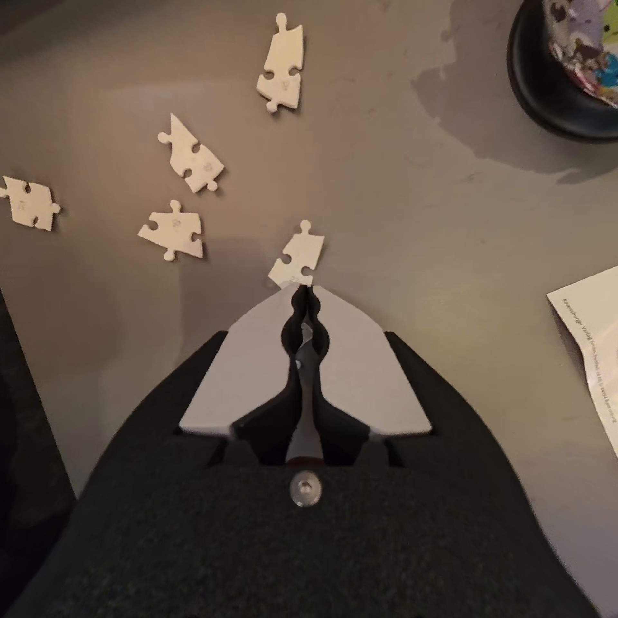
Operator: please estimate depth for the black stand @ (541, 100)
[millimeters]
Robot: 123 millimeters.
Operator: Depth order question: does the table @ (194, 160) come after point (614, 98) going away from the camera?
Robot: Yep.
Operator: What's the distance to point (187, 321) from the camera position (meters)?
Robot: 0.155 meters.
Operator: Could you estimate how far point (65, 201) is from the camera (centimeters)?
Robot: 15.9 centimeters.
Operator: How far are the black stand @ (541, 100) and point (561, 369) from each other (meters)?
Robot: 0.132 meters.
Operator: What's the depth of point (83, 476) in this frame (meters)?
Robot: 0.167 meters.
